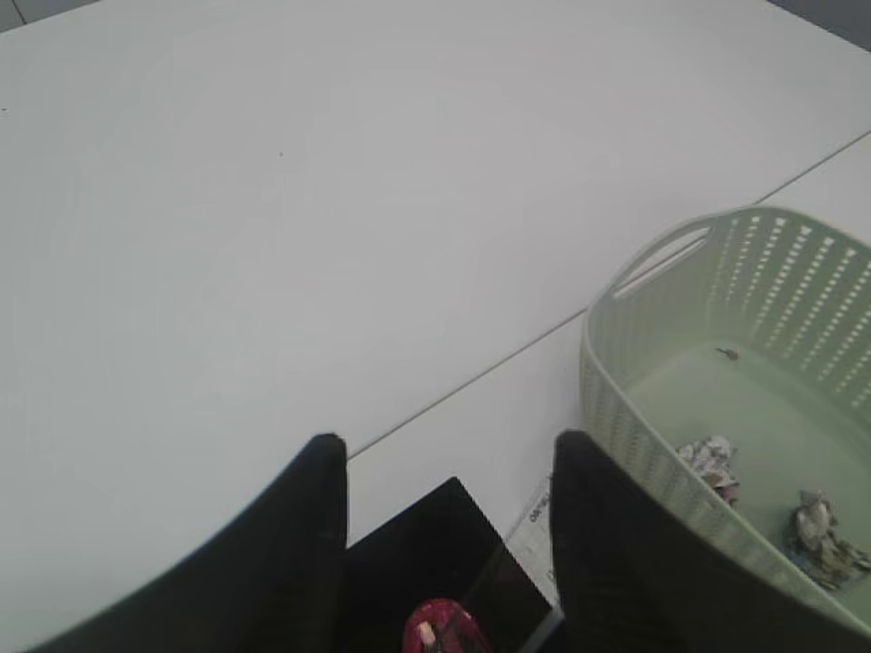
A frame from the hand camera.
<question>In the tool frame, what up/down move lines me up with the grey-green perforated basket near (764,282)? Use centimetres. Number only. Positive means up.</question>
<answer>-4.8</answer>
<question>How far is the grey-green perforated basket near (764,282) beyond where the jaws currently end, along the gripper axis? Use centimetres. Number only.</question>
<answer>24.9</answer>
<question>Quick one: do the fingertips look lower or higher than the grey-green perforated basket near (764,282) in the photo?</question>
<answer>lower</answer>
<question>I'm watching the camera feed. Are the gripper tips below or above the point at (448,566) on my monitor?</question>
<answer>above</answer>
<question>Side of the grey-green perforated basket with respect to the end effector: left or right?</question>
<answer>right</answer>
